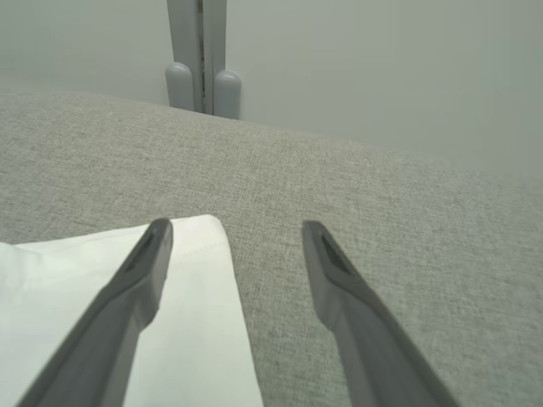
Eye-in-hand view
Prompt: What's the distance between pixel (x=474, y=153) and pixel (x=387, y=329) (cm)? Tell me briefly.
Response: approx 51.9 centimetres

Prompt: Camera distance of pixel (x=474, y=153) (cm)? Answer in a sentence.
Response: It's roughly 51.0 centimetres from the lens.

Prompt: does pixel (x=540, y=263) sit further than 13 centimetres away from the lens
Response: yes

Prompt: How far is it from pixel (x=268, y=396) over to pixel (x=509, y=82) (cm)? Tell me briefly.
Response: Close to 48.1 centimetres.

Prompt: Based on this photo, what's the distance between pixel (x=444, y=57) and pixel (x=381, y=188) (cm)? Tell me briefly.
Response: 31.8 centimetres

